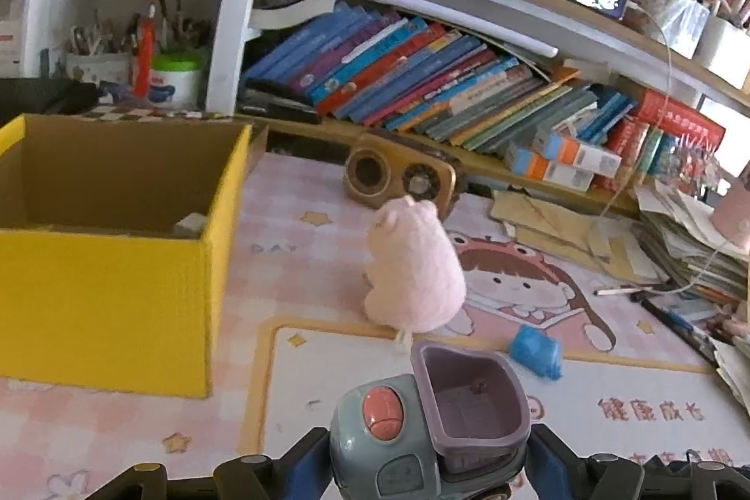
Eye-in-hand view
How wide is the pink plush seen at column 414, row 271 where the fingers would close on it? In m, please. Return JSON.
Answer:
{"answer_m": 0.07}
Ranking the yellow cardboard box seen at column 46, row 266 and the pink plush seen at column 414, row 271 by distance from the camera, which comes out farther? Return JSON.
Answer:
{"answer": "pink plush"}
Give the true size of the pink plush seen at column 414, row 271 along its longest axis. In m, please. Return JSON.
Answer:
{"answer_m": 0.10}
